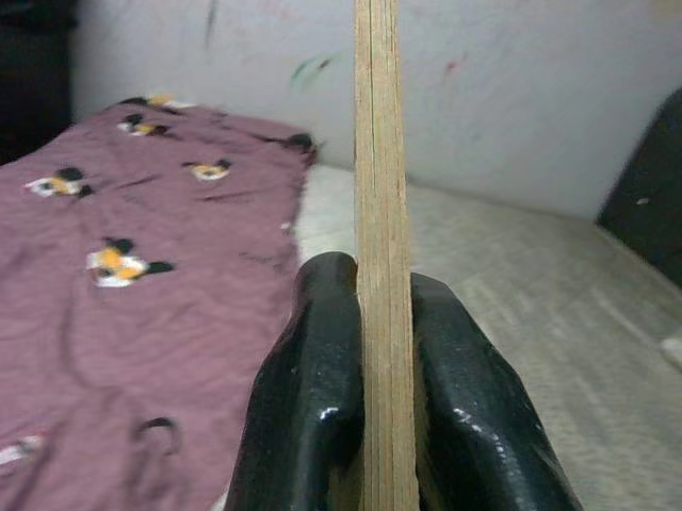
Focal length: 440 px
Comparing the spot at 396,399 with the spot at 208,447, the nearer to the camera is the spot at 396,399.
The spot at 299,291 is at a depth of 8 cm.
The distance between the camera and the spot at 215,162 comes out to 113 cm.
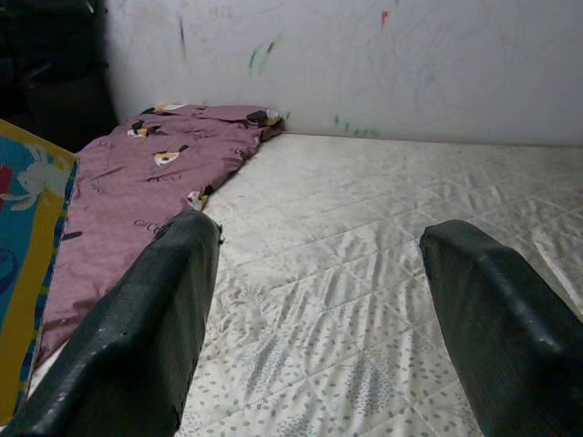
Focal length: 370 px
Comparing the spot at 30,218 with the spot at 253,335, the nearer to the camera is the spot at 30,218.
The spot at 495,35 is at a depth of 108 cm.
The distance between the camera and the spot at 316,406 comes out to 49 cm.
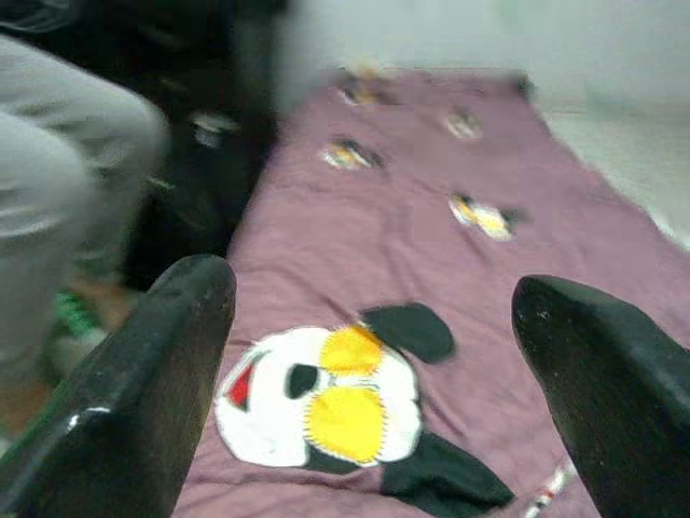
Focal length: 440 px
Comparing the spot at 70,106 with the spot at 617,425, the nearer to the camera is the spot at 617,425.
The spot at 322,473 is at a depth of 32 cm.
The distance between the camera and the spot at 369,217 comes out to 67 cm.
